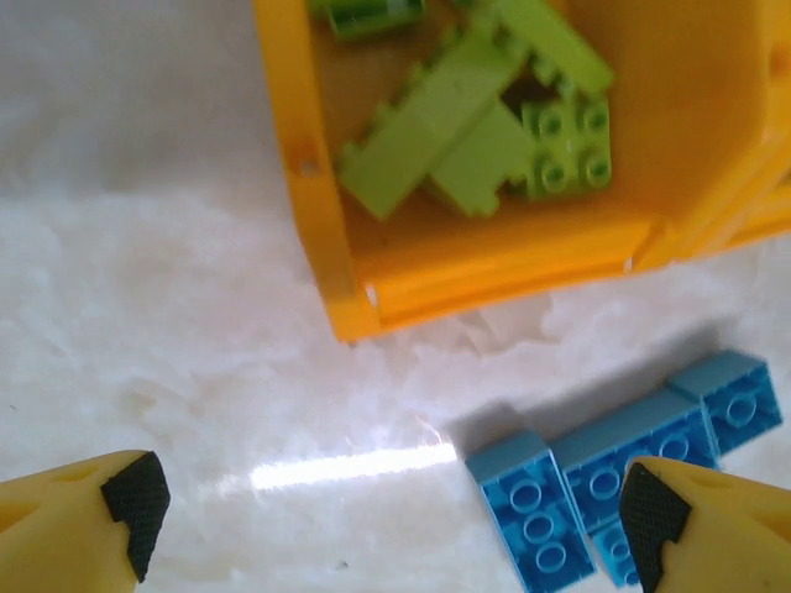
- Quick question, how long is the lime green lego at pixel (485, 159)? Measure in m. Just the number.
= 0.032
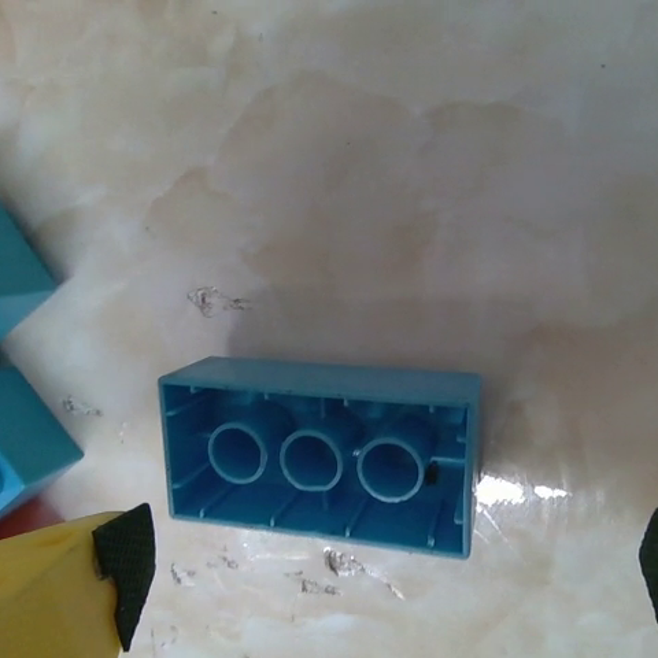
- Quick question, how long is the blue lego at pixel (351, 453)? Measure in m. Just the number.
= 0.066
